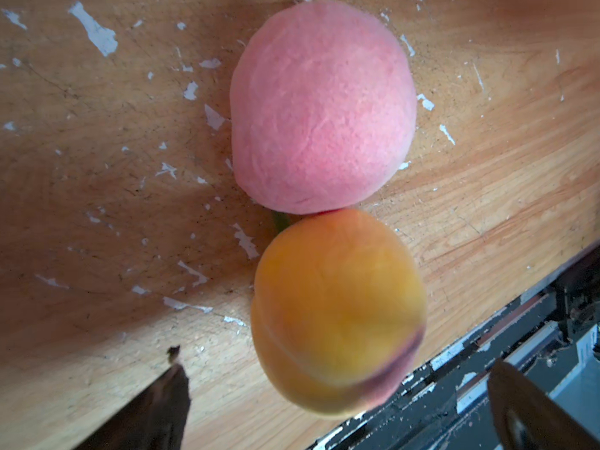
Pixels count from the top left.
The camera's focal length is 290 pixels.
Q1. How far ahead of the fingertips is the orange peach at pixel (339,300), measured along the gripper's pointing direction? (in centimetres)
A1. Looks like 1.2 cm.

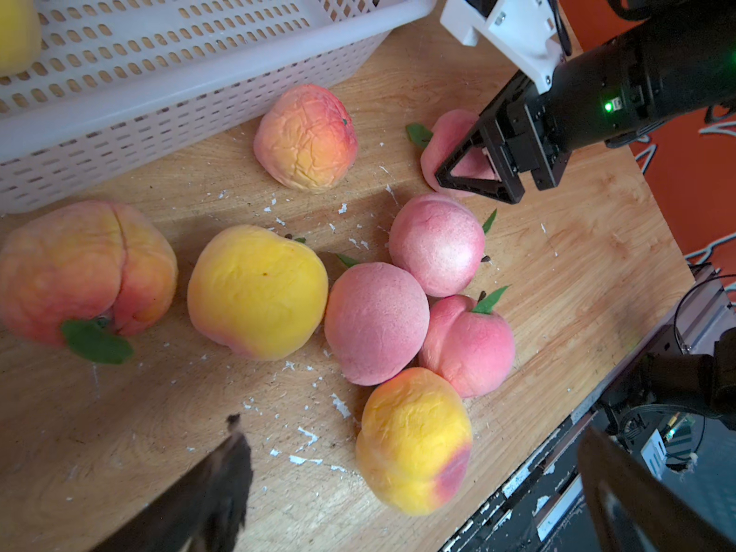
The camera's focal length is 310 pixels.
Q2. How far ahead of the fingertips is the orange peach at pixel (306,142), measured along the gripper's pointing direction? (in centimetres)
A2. Looks like 16.3 cm.

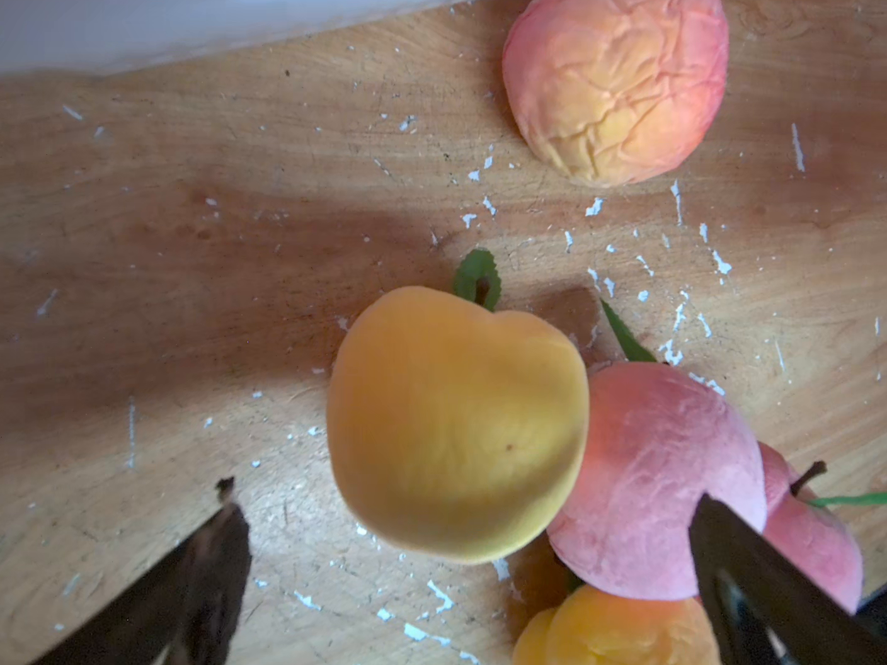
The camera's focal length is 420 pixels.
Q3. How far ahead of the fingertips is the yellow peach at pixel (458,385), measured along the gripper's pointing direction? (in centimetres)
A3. Looks like 1.7 cm.

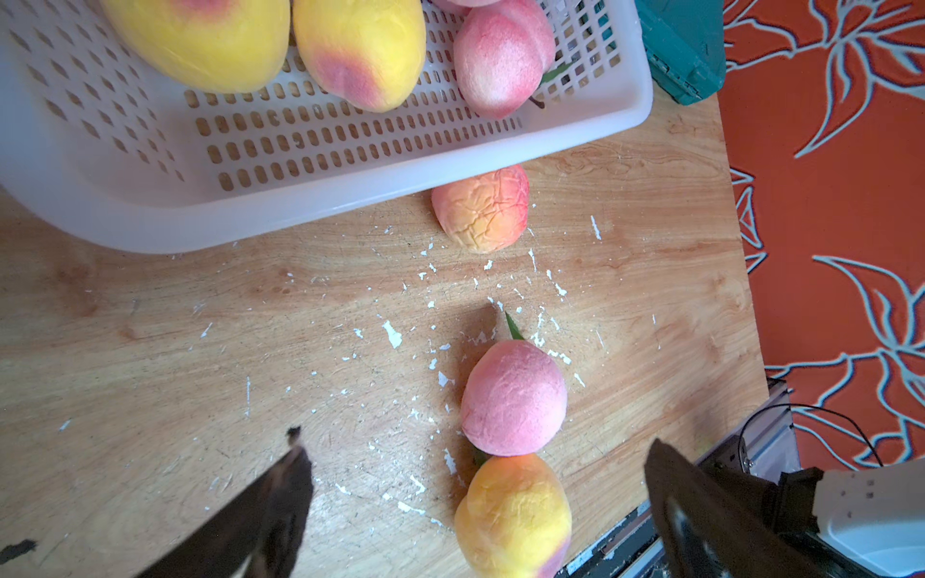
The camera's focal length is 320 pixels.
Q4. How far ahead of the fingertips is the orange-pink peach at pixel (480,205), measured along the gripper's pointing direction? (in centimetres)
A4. Looks like 15.6 cm.

